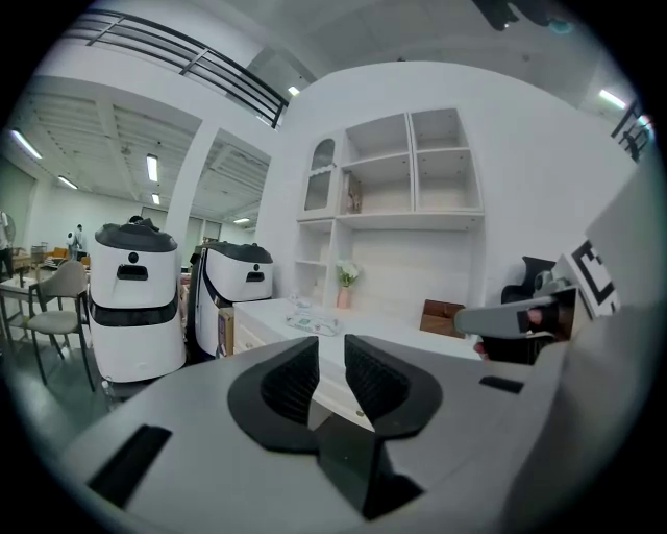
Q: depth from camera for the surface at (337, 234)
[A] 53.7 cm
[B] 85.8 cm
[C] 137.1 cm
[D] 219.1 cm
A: [B] 85.8 cm
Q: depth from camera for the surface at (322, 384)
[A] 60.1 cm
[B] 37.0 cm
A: [B] 37.0 cm
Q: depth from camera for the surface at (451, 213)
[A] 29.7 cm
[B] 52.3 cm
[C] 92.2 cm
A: [B] 52.3 cm
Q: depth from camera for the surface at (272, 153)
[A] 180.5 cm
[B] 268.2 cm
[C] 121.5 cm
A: [A] 180.5 cm
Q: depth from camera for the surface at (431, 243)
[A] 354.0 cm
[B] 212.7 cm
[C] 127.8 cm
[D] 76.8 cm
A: [D] 76.8 cm
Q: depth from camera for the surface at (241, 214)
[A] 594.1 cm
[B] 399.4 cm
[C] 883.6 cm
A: [B] 399.4 cm
